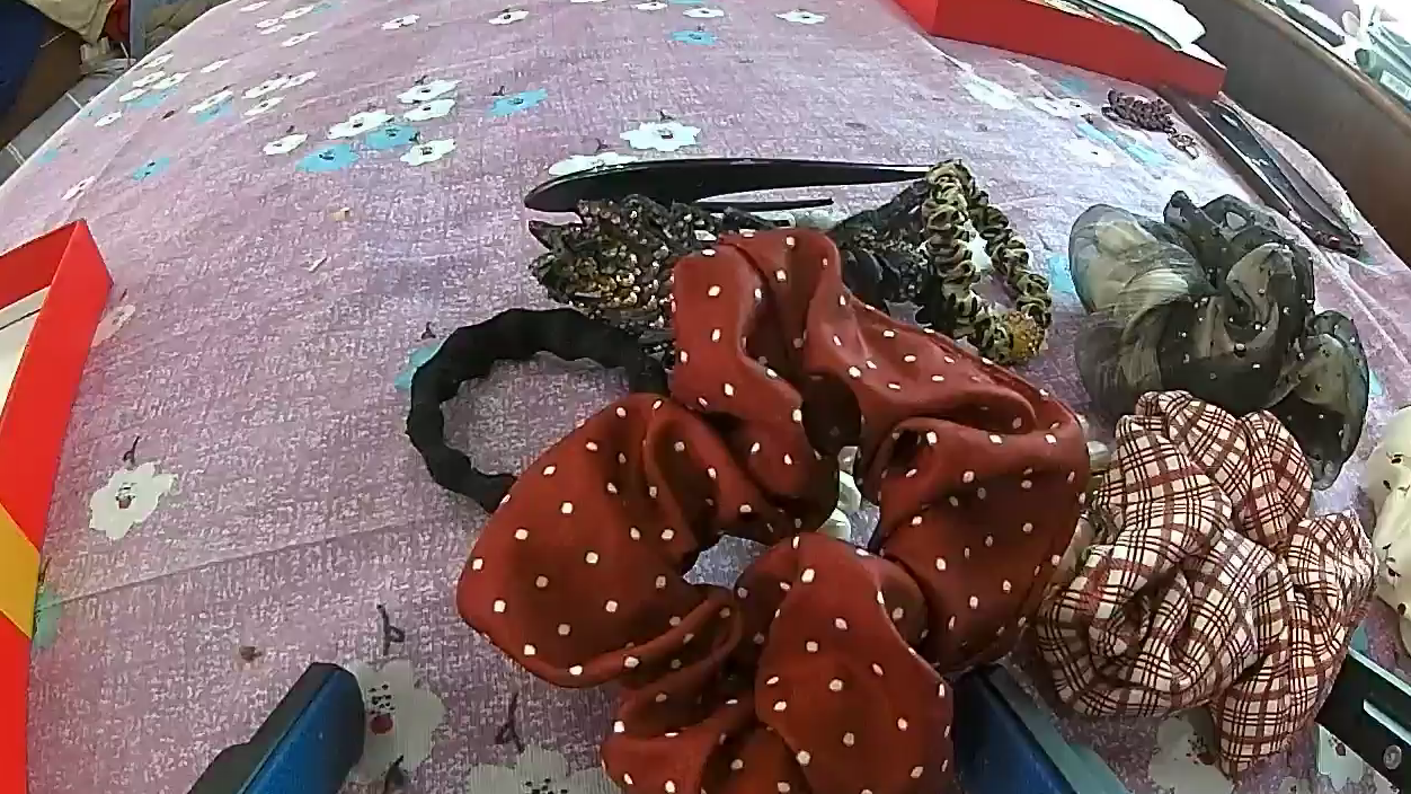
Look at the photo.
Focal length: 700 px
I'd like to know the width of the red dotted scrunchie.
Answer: Edge to edge, the red dotted scrunchie spans 66 mm.
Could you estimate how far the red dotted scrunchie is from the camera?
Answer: The red dotted scrunchie is at a depth of 83 mm.
